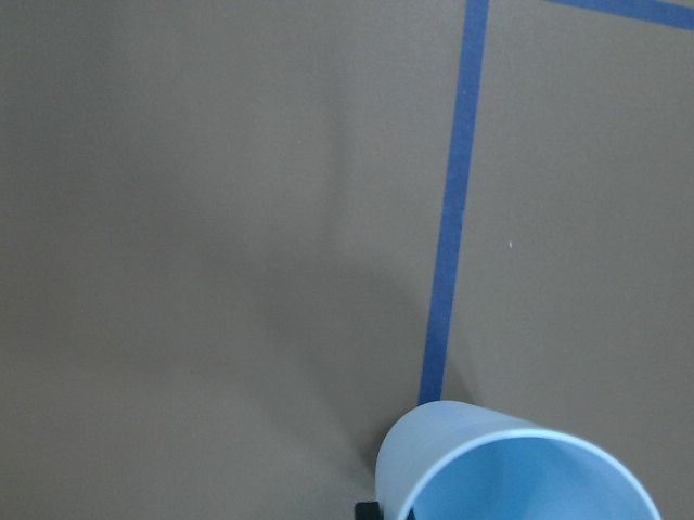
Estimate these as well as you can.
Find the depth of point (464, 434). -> around 17.7 cm
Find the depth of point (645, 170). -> around 22.7 cm
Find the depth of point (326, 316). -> around 21.1 cm
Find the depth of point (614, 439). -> around 23.2 cm
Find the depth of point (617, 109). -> around 22.3 cm
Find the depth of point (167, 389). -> around 20.4 cm
